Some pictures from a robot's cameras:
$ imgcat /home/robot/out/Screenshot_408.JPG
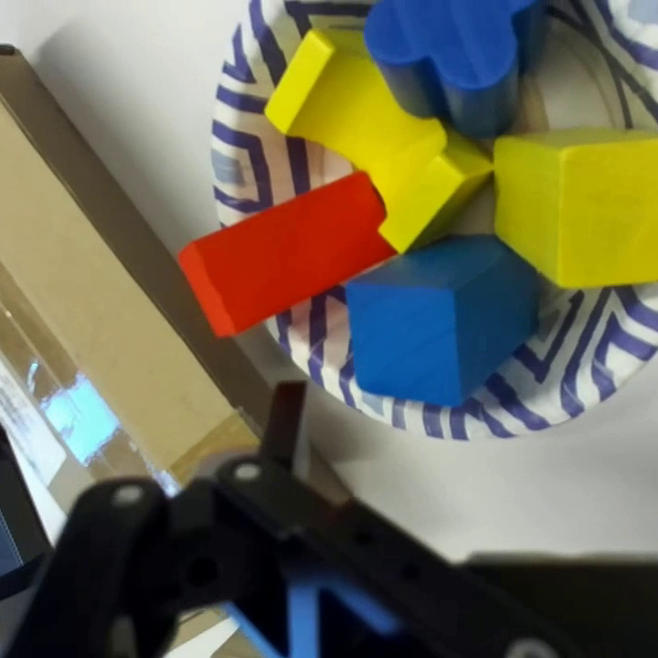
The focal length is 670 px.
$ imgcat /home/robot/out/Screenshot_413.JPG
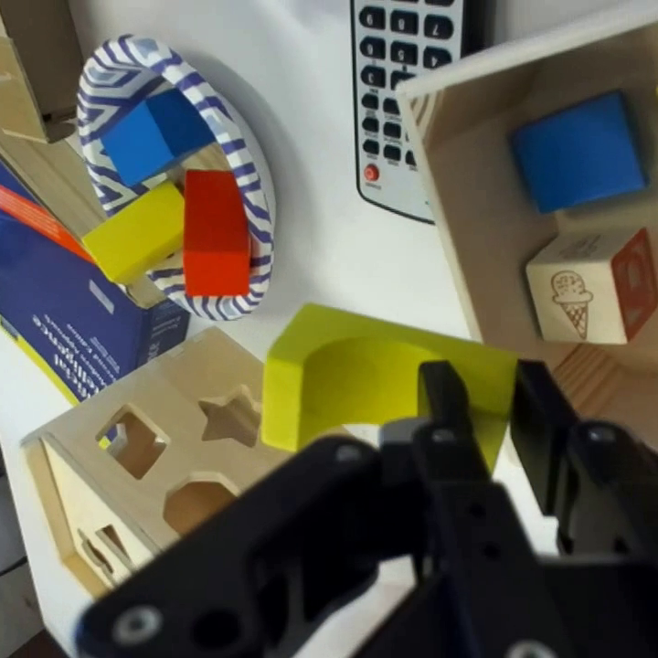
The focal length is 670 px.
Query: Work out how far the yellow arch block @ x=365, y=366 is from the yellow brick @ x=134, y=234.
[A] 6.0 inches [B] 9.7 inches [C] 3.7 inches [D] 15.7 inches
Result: [B] 9.7 inches
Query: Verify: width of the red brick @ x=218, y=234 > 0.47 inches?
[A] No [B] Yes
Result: [B] Yes
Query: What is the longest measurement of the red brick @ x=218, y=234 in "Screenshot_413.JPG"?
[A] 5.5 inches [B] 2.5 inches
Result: [B] 2.5 inches
